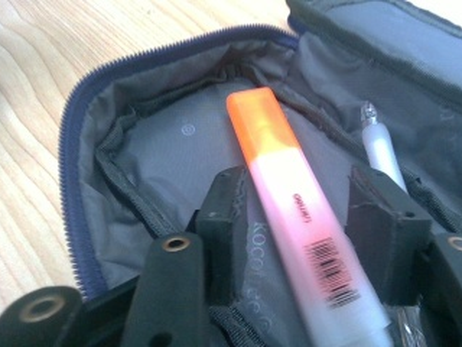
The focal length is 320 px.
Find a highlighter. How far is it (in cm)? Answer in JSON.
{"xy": [345, 321], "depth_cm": 10.1}
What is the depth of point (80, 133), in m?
0.116
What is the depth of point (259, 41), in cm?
16.8
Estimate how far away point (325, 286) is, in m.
0.106
